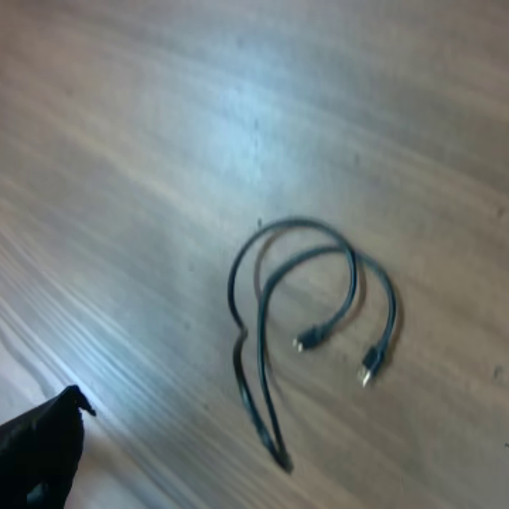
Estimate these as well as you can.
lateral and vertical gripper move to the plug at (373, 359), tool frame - Right by 6 centimeters, down by 17 centimeters.
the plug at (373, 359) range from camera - 39 centimeters.
